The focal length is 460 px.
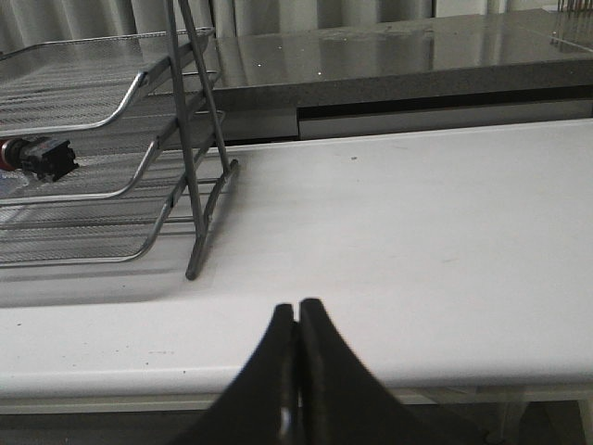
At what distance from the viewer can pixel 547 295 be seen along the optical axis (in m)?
0.378

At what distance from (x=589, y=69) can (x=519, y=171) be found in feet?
0.739

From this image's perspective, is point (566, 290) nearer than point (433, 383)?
No

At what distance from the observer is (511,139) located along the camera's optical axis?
0.665m

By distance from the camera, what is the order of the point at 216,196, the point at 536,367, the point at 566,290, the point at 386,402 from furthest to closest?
the point at 216,196 > the point at 566,290 > the point at 536,367 > the point at 386,402

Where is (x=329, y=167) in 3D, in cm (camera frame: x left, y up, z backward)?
(-5.1, 6.3, -64.6)

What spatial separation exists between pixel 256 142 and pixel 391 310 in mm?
445

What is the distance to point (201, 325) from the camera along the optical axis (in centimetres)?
38.5

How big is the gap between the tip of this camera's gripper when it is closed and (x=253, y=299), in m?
0.298

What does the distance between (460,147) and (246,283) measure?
1.306ft

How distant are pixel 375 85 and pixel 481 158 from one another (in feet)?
0.623

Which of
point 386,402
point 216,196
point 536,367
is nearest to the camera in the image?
point 386,402

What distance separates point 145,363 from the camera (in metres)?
0.355

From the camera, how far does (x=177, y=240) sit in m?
0.508

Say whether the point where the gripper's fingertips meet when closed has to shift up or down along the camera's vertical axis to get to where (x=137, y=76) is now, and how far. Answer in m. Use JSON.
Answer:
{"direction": "up", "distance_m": 0.142}

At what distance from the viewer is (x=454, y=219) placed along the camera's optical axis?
495 mm

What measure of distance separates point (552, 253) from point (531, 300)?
0.078m

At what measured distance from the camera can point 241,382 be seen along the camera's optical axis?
7.7 cm

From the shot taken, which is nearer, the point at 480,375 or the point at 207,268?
the point at 480,375

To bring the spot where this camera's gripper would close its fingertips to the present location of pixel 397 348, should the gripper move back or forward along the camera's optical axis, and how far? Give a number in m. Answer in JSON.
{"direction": "forward", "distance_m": 0.227}

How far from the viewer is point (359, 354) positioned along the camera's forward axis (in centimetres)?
34.2

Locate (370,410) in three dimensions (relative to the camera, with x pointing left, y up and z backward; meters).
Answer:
(-0.011, -0.029, -0.067)

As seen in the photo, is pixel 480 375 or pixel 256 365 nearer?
pixel 256 365

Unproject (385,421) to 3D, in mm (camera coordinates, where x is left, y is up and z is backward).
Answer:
(-13, -29, -64)

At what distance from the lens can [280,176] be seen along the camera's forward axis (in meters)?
0.634

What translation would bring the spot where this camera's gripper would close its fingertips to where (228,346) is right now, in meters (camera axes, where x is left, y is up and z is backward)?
(0.055, -0.074, -0.246)

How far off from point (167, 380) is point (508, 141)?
0.563 m
